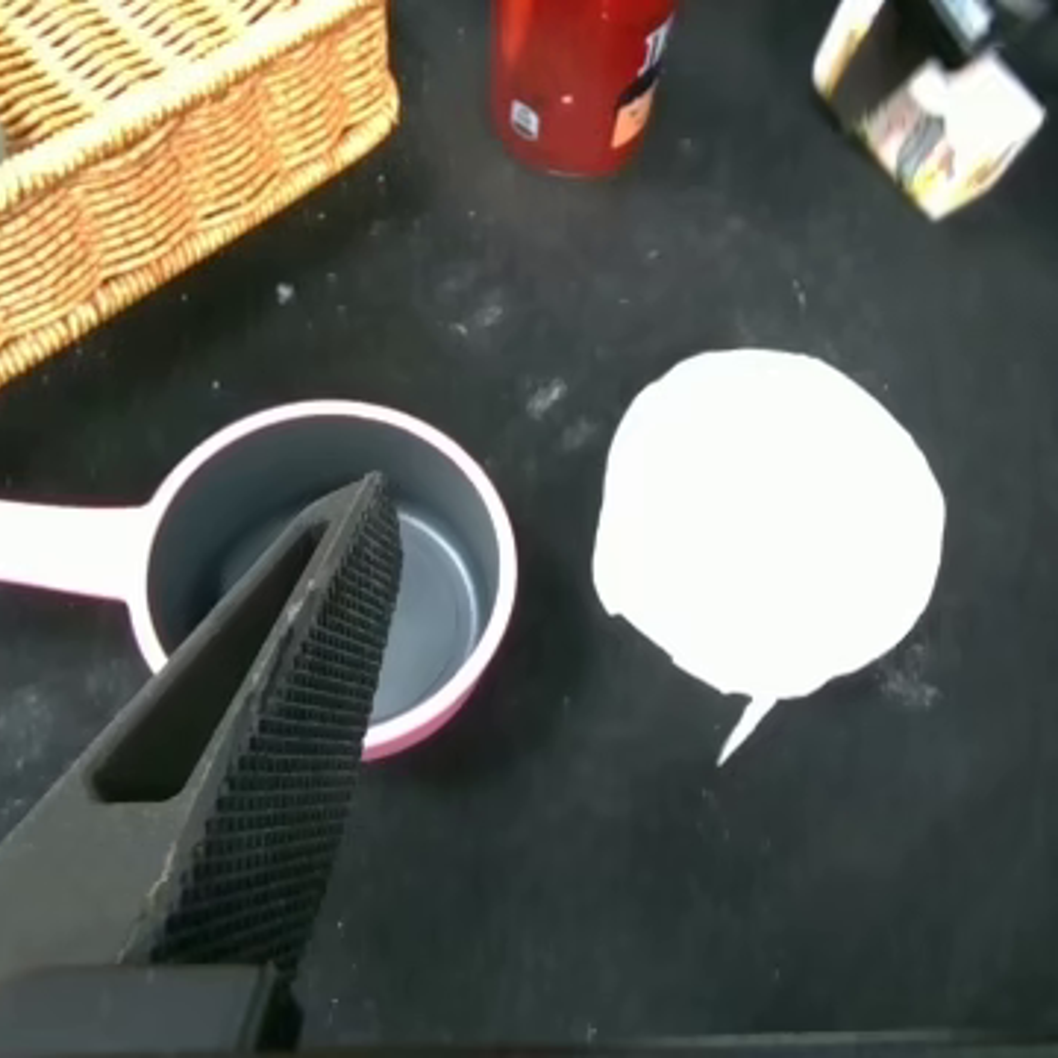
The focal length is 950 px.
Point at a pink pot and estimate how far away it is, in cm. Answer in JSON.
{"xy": [439, 612], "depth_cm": 27.8}
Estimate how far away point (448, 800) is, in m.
0.26
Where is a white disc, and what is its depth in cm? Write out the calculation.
Pixel: (774, 530)
Opposite edges: (654, 384), (865, 667)
Size in pixels = sqrt((865 - 654)^2 + (667 - 384)^2) = 353 px
Real size: about 10.3 cm
Depth = focal length * real size / size in pixels = 950 * 10.3 / 353 = 27.7 cm
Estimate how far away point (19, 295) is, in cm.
25.1
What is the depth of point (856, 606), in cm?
27.2
